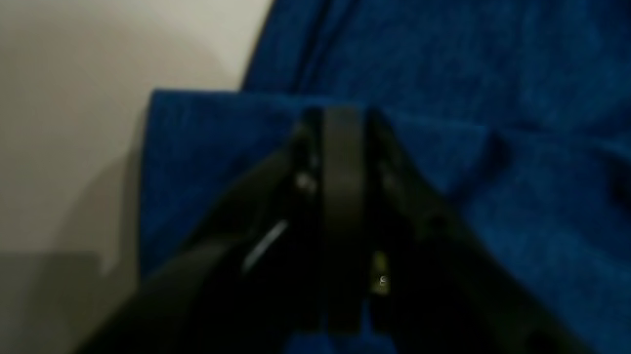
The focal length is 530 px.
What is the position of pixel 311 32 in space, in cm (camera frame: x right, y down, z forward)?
(-0.1, -3.9, 14.4)

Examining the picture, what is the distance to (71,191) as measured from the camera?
145mm

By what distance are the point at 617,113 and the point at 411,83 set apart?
0.057 metres

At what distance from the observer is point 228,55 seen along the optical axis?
0.144m

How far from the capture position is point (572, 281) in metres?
0.135

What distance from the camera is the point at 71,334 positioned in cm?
14.4

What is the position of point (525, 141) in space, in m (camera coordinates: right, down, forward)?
(0.056, -0.009, 0.138)

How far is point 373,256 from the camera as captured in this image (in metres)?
0.099

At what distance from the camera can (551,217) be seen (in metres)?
0.138

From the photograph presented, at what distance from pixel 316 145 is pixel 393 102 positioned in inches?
1.73

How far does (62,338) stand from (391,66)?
0.114 m

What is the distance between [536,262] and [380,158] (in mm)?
64

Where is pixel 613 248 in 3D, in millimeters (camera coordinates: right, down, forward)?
(80, 19, 138)

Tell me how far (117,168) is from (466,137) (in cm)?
9.4

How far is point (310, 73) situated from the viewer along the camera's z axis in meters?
0.143

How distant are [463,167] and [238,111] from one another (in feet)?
0.198

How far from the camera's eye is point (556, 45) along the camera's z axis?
141mm

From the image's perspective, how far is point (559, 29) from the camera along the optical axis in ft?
0.462
